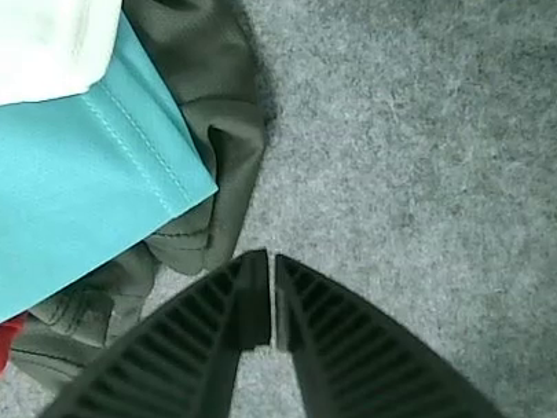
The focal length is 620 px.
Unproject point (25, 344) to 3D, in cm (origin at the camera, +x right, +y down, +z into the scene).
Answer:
(-9.9, 5.2, 25.3)

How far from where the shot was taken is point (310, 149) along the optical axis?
0.232m

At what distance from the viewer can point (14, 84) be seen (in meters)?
0.170

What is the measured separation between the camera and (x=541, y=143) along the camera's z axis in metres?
0.223

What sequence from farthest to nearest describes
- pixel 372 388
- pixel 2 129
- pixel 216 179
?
pixel 216 179 > pixel 2 129 > pixel 372 388

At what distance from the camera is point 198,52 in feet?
0.673

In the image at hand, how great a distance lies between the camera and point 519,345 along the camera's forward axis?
0.247 meters

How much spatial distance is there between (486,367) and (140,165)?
0.159 metres

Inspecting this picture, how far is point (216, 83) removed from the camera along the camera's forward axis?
0.667 ft

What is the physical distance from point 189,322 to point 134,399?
0.019m

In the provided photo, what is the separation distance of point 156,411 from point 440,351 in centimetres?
18.4

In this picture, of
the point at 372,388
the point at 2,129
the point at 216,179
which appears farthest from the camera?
the point at 216,179

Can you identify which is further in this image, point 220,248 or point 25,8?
point 220,248

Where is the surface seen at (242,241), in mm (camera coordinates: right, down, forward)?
(-14, 13, 245)

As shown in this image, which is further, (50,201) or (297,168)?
(297,168)

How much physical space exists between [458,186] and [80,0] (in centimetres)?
14.5

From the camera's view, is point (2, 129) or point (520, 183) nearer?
point (2, 129)

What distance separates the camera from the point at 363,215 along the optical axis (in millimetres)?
237

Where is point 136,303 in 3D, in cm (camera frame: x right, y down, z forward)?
(-5.2, 3.4, 23.5)

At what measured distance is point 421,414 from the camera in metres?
0.084

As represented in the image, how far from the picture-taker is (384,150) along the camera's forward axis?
0.753 feet

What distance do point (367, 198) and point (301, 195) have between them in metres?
0.025

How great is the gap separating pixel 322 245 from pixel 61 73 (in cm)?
11.6
